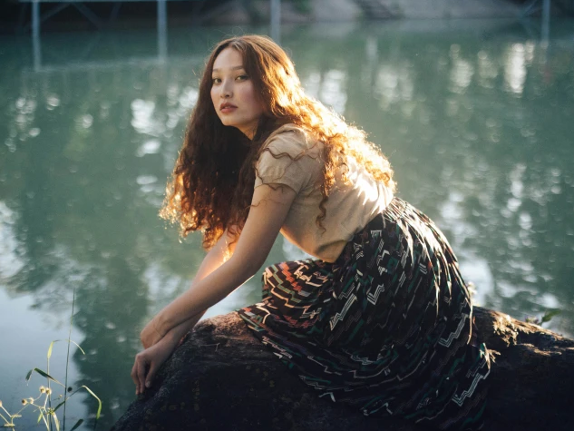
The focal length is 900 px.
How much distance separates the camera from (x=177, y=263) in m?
6.80

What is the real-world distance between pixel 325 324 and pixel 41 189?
6.80 m

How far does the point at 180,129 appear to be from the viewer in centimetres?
1175

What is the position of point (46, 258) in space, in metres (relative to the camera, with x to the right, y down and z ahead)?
(-1.82, 0.32, 6.83)

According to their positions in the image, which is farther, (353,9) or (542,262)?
(353,9)

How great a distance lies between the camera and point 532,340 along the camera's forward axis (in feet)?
9.61

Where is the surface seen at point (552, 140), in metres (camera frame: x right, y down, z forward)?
(3.37, -0.95, 11.35)

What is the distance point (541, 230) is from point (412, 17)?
2099cm

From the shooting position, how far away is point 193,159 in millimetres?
2881

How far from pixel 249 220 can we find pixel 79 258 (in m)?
4.62

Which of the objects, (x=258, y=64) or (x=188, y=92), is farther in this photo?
(x=188, y=92)

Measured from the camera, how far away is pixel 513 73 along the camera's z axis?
56.0 ft

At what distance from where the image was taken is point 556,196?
872 cm

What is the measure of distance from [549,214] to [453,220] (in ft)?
3.11

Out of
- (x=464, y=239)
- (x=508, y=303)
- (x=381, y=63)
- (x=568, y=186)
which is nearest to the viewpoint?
(x=508, y=303)

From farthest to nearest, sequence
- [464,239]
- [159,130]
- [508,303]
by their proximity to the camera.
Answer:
[159,130]
[464,239]
[508,303]

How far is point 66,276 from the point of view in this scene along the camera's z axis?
6.46 m

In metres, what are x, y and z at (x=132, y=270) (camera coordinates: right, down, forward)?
(-1.13, 0.41, 6.63)

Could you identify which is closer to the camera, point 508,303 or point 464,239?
point 508,303

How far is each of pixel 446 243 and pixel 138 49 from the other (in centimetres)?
1771

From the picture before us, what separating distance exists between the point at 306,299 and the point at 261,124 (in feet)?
1.78

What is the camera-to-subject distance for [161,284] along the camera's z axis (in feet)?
20.8

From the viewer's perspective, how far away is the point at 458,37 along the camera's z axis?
75.2 ft
